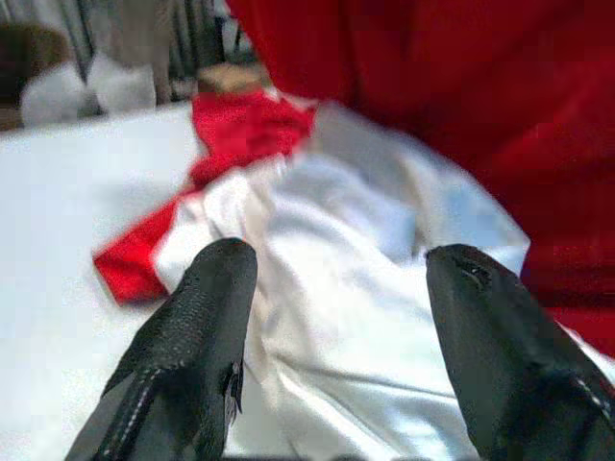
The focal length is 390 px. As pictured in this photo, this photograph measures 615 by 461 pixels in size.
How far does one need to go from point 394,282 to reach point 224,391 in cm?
9.3

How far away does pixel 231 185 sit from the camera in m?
0.278

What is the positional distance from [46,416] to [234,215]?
0.472 ft

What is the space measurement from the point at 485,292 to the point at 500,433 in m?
0.024

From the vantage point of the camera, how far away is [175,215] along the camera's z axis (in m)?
0.270

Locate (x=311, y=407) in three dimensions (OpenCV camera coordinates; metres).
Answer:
(0.000, 0.063, 0.137)

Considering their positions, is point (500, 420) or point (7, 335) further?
point (7, 335)

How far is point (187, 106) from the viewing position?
22.54 inches

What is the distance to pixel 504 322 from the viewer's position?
0.220 feet

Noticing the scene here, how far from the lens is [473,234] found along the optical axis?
16.7cm

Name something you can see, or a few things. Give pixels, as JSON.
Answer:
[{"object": "white garment", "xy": [356, 288]}]

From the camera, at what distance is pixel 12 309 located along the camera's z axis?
0.824 feet

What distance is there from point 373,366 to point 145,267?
0.548 feet

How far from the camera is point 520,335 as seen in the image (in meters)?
0.064

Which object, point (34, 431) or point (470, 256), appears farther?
point (34, 431)

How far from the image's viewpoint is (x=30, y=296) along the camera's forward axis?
10.28 inches

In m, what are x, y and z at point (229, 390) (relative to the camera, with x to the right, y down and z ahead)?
(-0.015, 0.030, 0.073)

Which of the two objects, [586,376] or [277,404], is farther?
[277,404]
